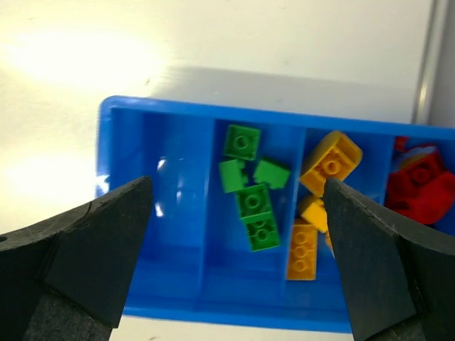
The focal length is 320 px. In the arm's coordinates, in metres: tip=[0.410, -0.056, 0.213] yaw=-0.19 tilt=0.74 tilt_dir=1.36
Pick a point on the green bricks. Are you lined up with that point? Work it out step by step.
Green bricks: pixel (253, 194)
Where the gripper would land if it went straight down: (240, 138)
Gap right in the image ≈ 0.013 m
Gap up in the image ≈ -0.057 m
Image right, in the arm's axes = (cos(yaw), sin(yaw)) = (cos(-0.19), sin(-0.19)) = (0.982, -0.189)
Image up, in the arm's axes = (-sin(yaw), cos(yaw)) = (0.189, 0.982)
Move = gap right × image right + gap up × image up = 0.013 × (0.982, -0.189) + (-0.057) × (0.189, 0.982) = (0.002, -0.058) m
New position = tip + move = (0.410, -0.056) + (0.002, -0.058) = (0.412, -0.114) m
Length of the move = √(0.002² + (-0.058)²) = 0.058 m
Lined up (within 0.02 m)? 0.058 ≥ 0.02, so no
